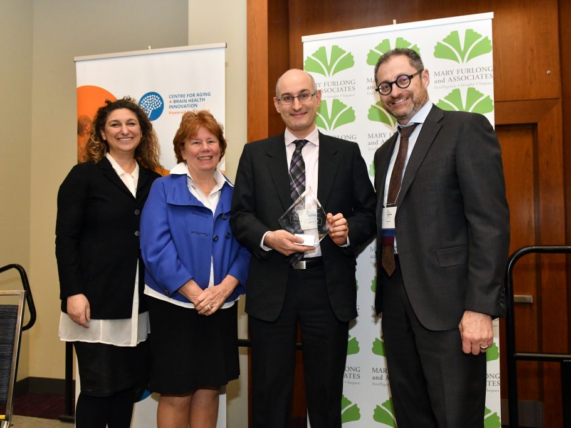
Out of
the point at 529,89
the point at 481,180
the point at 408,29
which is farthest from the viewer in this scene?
the point at 529,89

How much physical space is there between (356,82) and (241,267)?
137 centimetres

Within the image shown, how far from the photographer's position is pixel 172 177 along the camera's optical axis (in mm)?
2078

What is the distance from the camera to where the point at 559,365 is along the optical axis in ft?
10.3

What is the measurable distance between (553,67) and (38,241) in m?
4.57

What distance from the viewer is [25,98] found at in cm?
386

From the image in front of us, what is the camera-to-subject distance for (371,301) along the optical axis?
2.55 m

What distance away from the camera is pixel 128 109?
7.47 feet

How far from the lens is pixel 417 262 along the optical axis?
167cm

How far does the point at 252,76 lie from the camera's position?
2.95 meters

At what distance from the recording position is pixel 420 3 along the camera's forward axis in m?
3.39

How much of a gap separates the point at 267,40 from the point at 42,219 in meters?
2.67

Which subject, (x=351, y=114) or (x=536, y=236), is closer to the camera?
(x=351, y=114)

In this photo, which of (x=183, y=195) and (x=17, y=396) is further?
(x=17, y=396)

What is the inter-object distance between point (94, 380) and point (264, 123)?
6.08ft

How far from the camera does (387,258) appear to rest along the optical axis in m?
1.81

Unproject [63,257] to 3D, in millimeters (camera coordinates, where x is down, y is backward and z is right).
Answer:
(213, -2021, -1075)

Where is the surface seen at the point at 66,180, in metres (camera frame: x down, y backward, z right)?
(-0.17, -2.10, -1.10)

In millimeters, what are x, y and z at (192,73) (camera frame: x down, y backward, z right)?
(-954, -2852, -635)

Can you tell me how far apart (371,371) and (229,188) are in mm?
1374

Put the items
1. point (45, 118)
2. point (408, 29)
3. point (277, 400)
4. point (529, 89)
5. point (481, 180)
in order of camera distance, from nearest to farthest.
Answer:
point (481, 180)
point (277, 400)
point (408, 29)
point (529, 89)
point (45, 118)

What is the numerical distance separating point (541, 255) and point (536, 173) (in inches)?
24.4

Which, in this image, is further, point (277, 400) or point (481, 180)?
point (277, 400)
